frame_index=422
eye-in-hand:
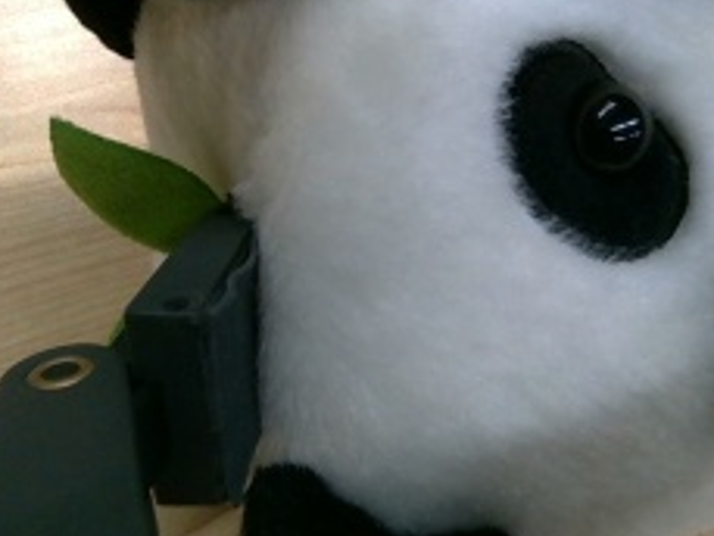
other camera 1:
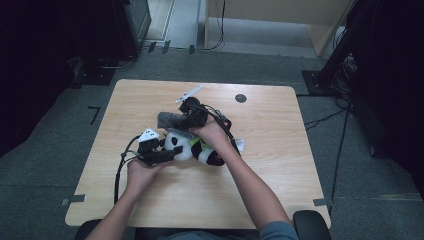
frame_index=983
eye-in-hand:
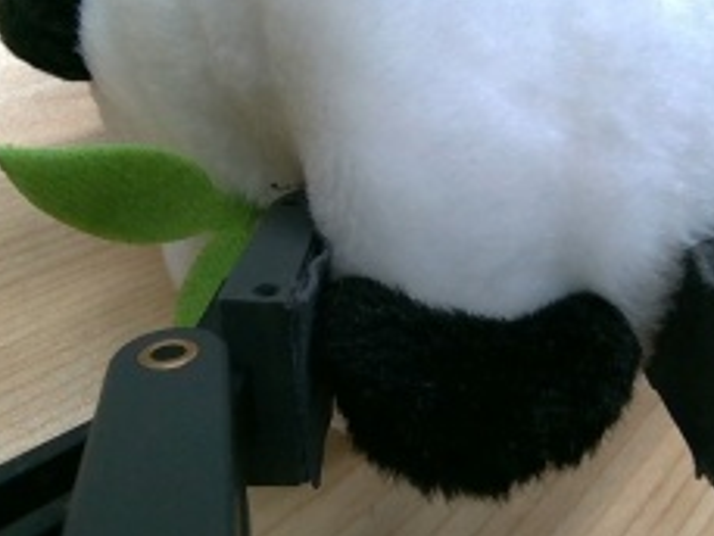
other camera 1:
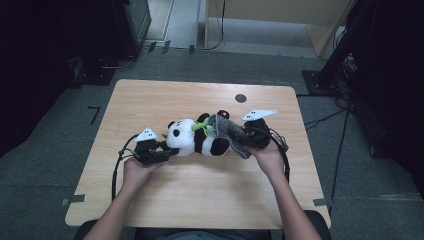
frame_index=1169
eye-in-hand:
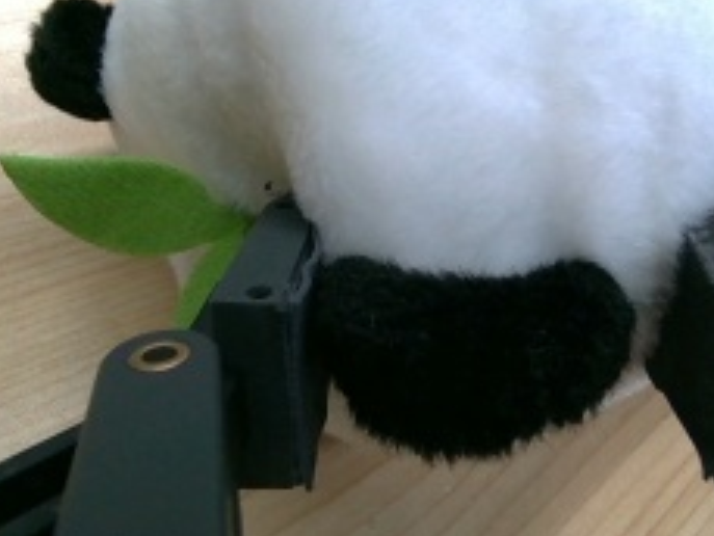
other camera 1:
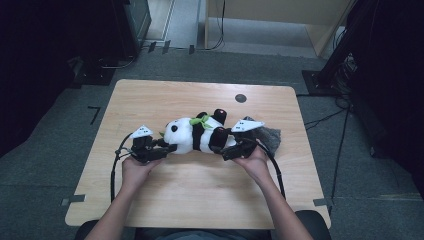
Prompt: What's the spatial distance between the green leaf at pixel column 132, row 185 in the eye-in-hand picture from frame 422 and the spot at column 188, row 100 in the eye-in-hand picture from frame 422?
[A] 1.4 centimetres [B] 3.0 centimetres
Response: A

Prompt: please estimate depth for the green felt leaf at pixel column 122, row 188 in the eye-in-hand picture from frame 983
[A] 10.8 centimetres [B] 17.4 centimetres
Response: A

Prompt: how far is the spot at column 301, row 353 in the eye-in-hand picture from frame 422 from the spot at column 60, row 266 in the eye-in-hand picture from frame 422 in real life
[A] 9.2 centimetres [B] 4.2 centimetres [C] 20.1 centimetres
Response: A

